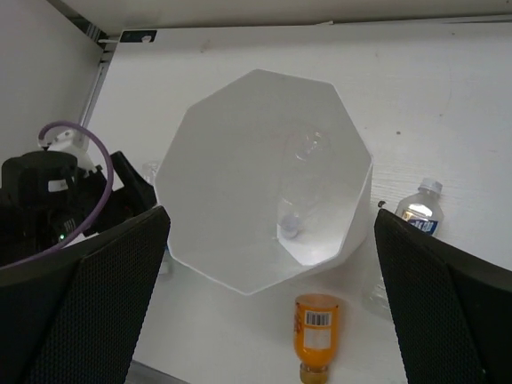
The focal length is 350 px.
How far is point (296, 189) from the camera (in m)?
0.566
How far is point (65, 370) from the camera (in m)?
0.082
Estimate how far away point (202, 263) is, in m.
0.338
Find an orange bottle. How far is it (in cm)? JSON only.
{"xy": [316, 317], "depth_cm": 48.1}
